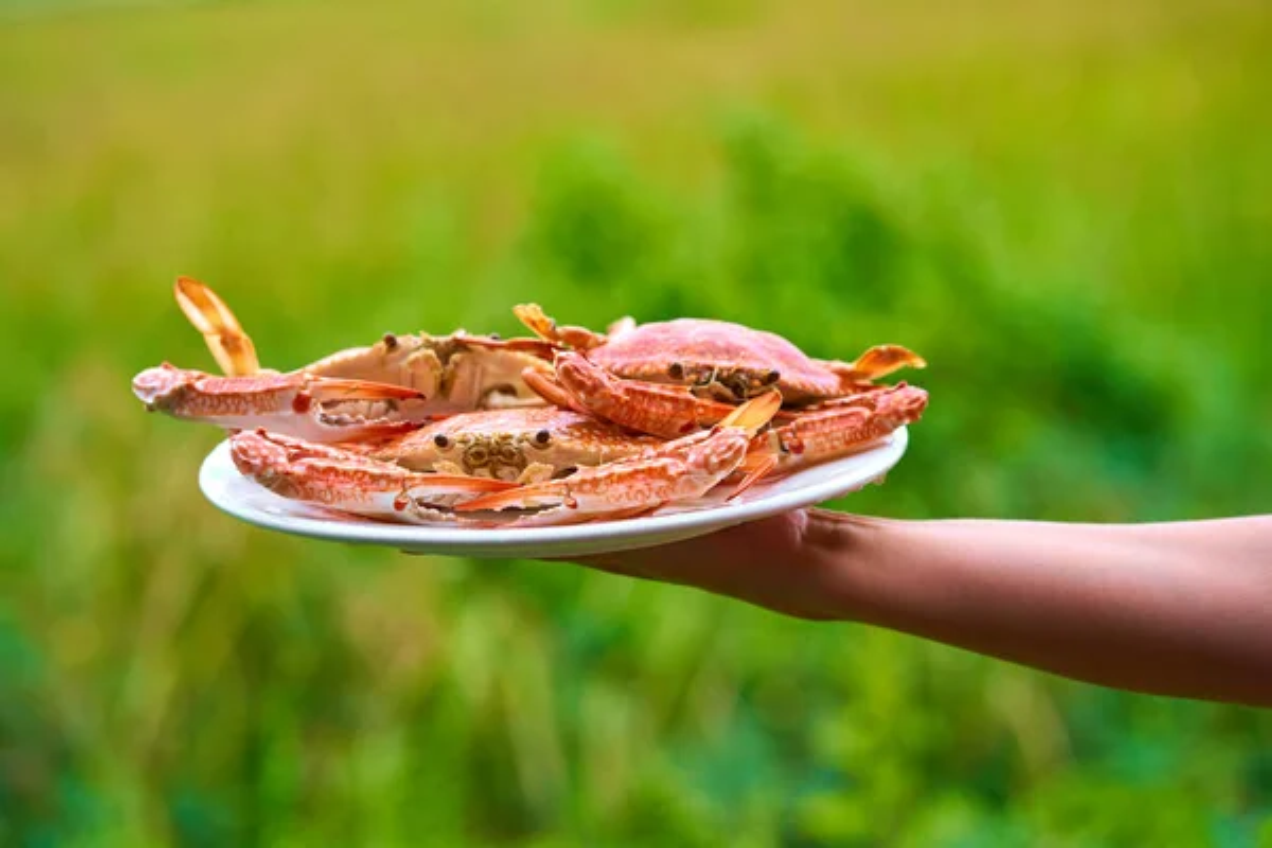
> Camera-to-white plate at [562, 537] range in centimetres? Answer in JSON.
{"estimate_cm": 78.5}
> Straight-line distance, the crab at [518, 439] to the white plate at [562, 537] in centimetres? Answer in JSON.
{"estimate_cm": 7.9}
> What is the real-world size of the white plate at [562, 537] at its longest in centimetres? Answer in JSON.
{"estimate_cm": 23.0}
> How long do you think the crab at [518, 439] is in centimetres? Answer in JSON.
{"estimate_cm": 18.9}
